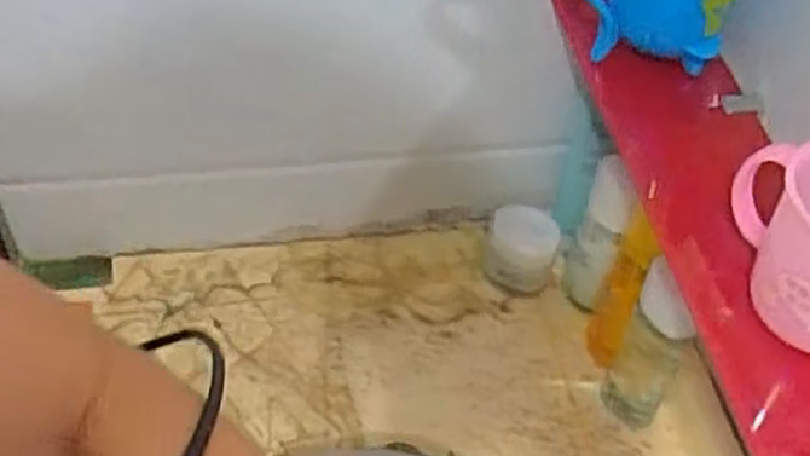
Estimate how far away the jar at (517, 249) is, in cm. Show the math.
Edges: (522, 204), (522, 295)
Physical size ≈ 7.6 cm
Size in pixels = 295 − 204 = 91 px
Focal length ≈ 960 px
Depth = focal length × physical size ÷ size in pixels = 960 × 7.6 ÷ 91 = 80.2 cm
